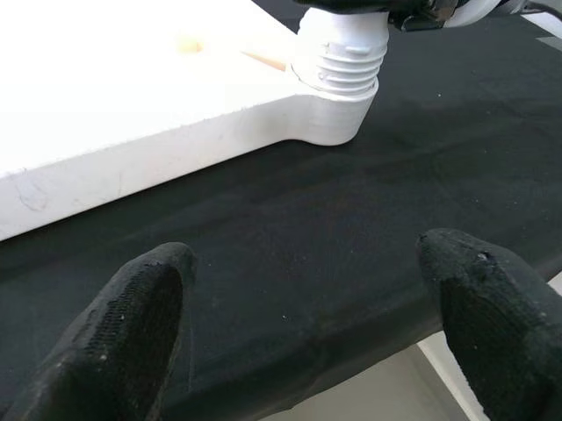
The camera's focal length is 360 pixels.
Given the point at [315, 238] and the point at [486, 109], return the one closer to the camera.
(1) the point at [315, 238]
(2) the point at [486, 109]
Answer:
1
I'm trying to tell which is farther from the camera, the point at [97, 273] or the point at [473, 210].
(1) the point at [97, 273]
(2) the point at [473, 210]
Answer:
2
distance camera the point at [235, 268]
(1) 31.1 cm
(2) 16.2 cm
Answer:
2
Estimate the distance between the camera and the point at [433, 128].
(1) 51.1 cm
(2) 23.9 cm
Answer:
2
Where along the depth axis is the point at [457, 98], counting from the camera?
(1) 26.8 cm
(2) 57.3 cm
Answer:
1
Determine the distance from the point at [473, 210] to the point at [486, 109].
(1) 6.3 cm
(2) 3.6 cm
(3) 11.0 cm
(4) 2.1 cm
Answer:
3
